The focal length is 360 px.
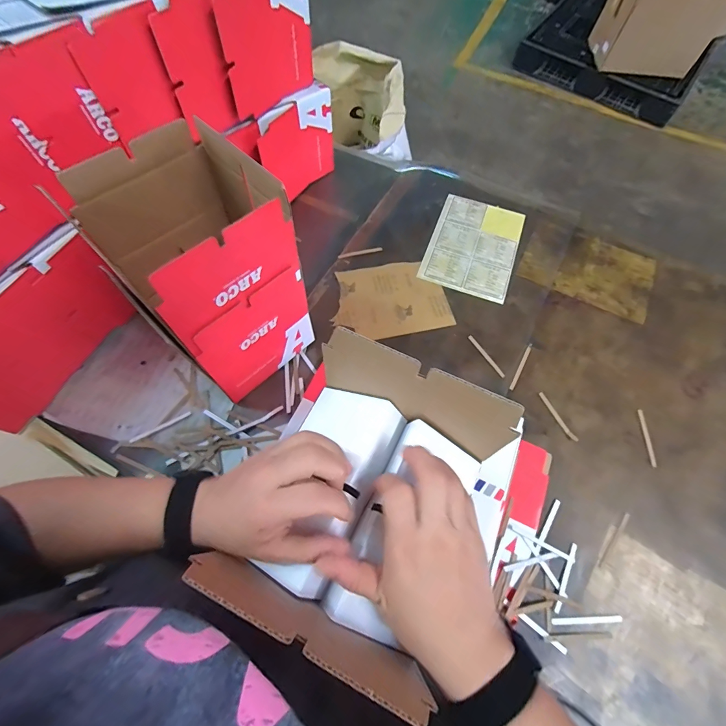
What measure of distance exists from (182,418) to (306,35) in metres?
0.688

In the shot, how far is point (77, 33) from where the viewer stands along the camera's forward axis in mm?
418

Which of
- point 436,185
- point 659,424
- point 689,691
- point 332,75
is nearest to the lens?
point 689,691

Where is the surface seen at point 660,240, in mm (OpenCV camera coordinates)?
(1282, -529, 1563)

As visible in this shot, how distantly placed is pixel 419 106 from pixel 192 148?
2.079 m

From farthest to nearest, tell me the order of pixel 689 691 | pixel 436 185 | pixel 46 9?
pixel 436 185 > pixel 689 691 > pixel 46 9

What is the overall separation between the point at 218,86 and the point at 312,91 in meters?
0.213

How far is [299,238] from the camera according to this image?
74.4 cm

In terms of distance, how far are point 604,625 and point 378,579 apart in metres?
0.425

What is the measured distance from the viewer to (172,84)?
1.665 feet

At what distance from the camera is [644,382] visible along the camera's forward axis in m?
0.643

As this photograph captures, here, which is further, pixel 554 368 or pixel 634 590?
pixel 554 368

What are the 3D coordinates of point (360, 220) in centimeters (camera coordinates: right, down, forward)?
(-0.5, -30.9, 78.7)

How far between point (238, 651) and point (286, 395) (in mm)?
441

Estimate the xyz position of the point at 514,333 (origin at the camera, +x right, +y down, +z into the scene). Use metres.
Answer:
(0.283, -0.055, 0.680)

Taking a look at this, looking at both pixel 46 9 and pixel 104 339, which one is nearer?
pixel 46 9

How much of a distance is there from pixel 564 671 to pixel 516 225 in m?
0.769

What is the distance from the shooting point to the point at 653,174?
79.55 inches

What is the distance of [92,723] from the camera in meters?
0.146

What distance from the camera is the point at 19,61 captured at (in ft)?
1.280

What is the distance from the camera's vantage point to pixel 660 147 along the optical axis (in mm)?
2064

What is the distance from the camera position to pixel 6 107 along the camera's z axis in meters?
0.405

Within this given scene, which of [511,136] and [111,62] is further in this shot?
[511,136]
